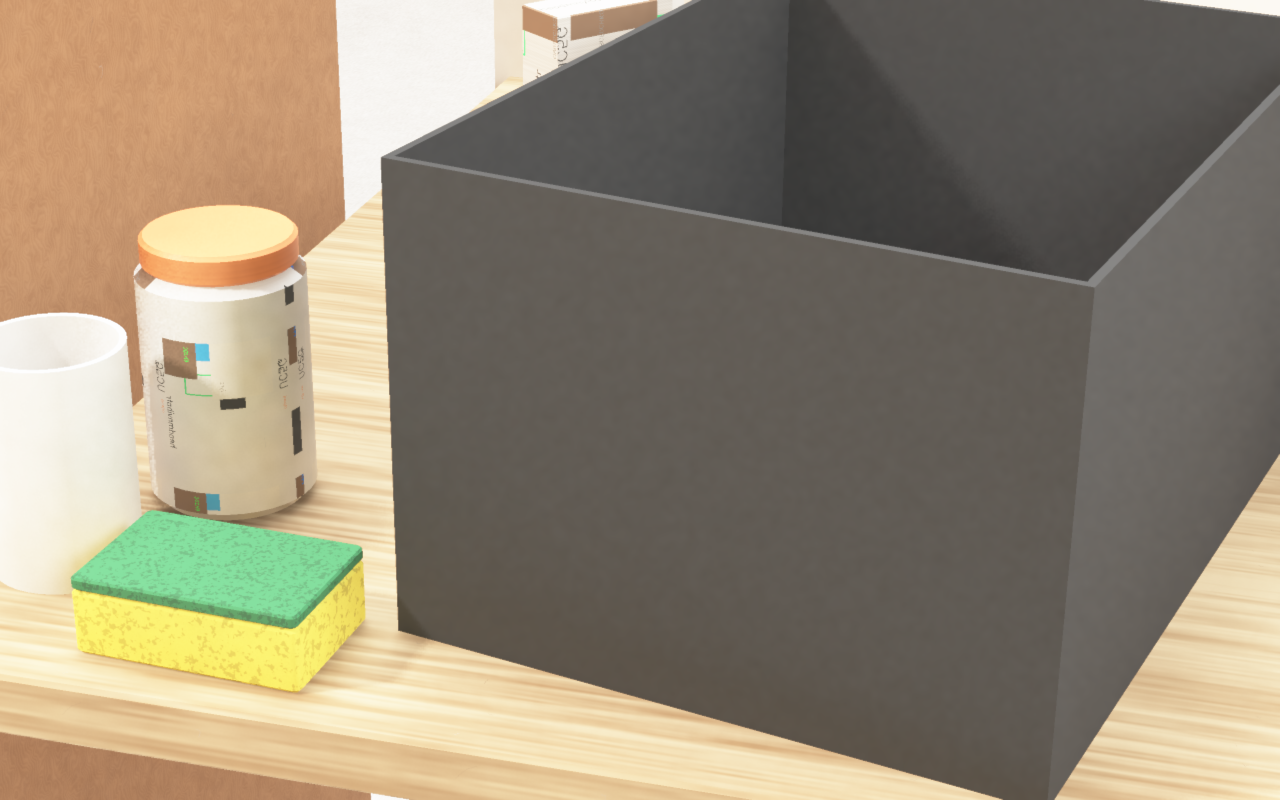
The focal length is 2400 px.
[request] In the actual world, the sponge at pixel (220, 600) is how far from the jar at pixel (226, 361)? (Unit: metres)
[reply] 0.151 meters
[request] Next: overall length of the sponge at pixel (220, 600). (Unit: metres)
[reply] 0.125 meters
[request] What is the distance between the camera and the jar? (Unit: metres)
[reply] 1.120 meters
